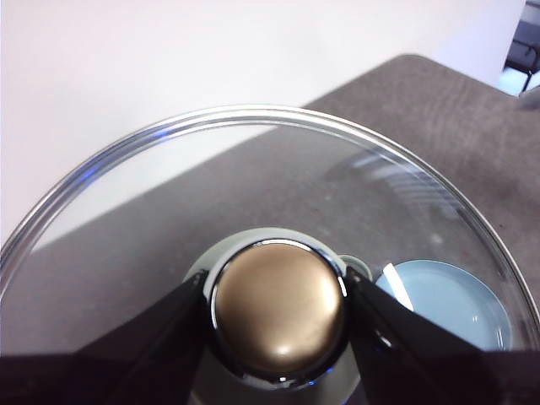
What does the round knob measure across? Roughly 3.4 centimeters
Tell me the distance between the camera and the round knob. Roughly 10.2 centimeters
